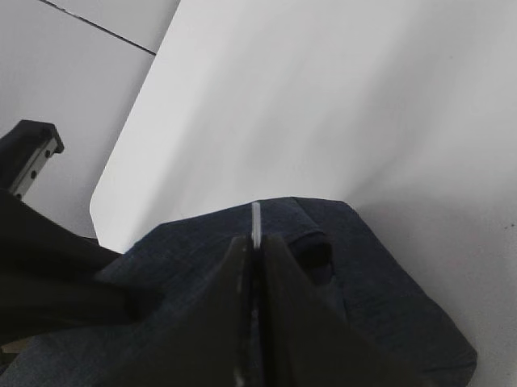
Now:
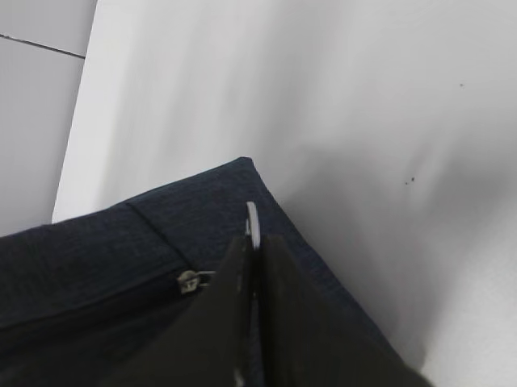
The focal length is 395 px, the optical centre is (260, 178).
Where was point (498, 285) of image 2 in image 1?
out of view
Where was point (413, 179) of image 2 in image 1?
[512, 225]
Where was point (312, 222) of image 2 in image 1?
[405, 248]
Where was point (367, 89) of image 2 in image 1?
[479, 145]
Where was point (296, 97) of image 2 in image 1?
[402, 138]
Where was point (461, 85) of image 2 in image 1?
out of view
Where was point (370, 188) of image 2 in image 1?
[470, 228]
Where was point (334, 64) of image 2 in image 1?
[446, 118]
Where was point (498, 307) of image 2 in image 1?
out of view
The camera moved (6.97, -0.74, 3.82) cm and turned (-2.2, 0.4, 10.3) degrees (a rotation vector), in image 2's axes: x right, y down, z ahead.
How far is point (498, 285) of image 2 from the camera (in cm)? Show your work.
In image 1: out of view, so can't triangulate
Depth ~ 15.3 cm
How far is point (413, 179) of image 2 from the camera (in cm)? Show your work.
In image 1: (512, 225)
Lens distortion: small
Corrected for the turn = (512, 225) rotated by (2.2, -0.4, -10.3) degrees = (511, 164)
Parallax in x = 511 - 413 = 98 px
Pixels from centre = 511 - 260 = 251 px
Depth = (focal length * move right - pixels from centre * move ahead) / parallax = (395 * 6.97 - 251 * 3.82) / 98 = (2753.15 - 958.82) / 98 = 1794.33 / 98 = 18.3 cm
